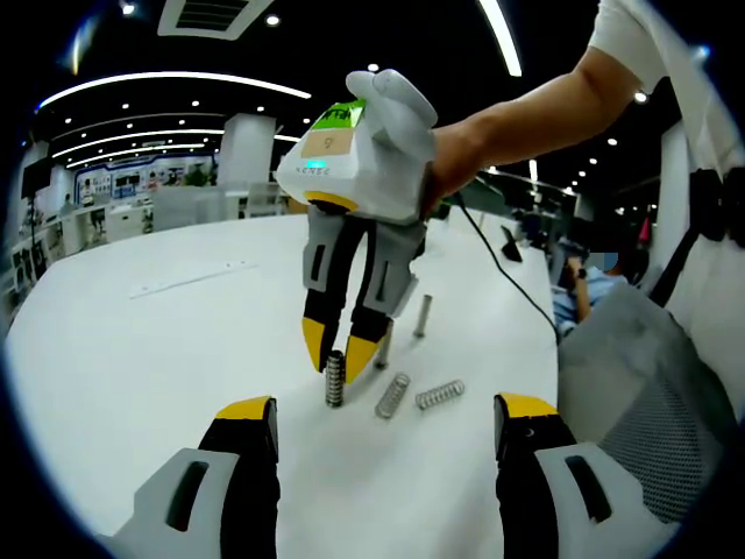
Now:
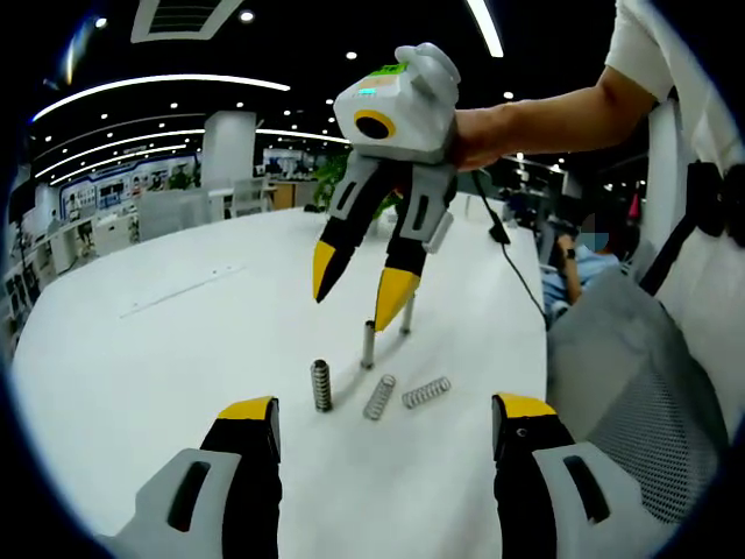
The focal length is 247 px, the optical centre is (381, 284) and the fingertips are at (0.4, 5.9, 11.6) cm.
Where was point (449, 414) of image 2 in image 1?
[462, 415]
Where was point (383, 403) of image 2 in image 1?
[396, 402]
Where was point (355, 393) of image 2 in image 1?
[367, 390]
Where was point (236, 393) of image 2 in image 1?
[238, 389]
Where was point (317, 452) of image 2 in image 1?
[324, 447]
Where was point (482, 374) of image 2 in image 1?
[495, 379]
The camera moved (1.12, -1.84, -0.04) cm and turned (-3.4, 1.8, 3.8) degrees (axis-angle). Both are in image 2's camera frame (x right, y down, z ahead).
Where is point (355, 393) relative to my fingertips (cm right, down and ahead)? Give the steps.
Match in image 1: (367, 390)
Lens distortion: small
Corrected for the turn = (367, 390) rotated by (3.4, -1.8, -3.8) degrees = (366, 374)
Parallax in y = 374 - 393 = -19 px
Pixels from centre = 374 - 284 = 90 px
Depth = (focal length × move down - pixels from centre × move ahead) / parallax = (247 × (-1.84) - 90 × (-0.04)) / (-19) = (-454.48 - (-3.6)) / (-19) = -450.88 / (-19) = 23.7 cm
Right of the camera ≈ -2.7 cm
Down from the camera ≈ 11.2 cm
Offset = (right, down, depth) - fingertips = (-2.7, 11.2, 23.7) - (0.4, 5.9, 11.6) = (-3.1, 5.3, 12.1) cm
Between the fingers? no
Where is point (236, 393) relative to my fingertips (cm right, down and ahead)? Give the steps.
Match in image 1: (238, 389)
Lens distortion: too large to triangulate
Estimated depth ≈ 20.1 cm
Right of the camera ≈ -14.7 cm
Down from the camera ≈ 10.9 cm
Offset = (right, down, depth) - fingertips = (-14.7, 10.9, 20.1) - (0.4, 5.9, 11.6) = (-15.1, 5.0, 8.5) cm
Between the fingers? no
